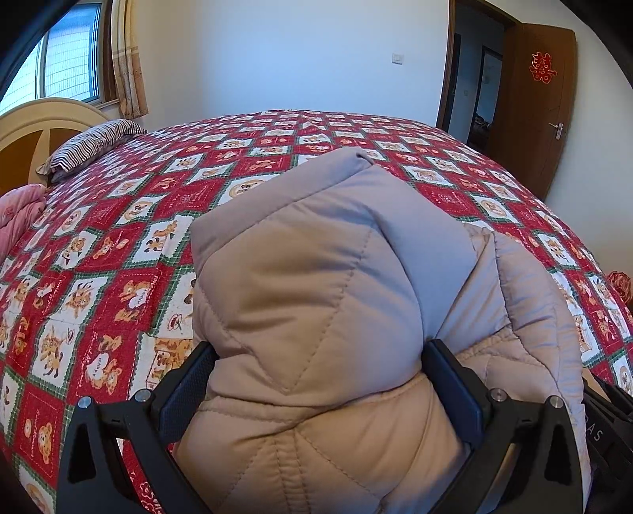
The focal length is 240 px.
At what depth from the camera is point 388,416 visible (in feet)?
0.252

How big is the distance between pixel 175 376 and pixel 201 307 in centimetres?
3.6

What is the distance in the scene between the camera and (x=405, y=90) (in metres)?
1.514

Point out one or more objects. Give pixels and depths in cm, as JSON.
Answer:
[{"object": "quilted jacket", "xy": [316, 285], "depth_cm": 9.2}]

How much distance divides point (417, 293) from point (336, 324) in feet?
0.133

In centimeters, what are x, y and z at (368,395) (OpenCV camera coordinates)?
(2.0, 4.7, 8.6)

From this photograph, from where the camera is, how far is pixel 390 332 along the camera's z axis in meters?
0.092

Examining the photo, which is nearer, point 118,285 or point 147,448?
point 147,448

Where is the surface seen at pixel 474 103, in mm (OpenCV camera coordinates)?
(2462, -2690, 2577)

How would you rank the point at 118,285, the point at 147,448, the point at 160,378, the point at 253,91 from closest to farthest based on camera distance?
the point at 147,448 → the point at 160,378 → the point at 118,285 → the point at 253,91

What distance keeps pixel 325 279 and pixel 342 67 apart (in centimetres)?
205.8

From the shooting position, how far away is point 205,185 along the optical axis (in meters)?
0.335

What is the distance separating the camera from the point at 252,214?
106mm

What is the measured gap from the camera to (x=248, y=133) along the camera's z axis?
0.593 m

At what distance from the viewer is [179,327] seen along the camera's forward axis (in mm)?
164

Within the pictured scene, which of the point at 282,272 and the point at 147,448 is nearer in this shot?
the point at 147,448

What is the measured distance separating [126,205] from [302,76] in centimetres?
179.8

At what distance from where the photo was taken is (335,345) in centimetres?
8.7
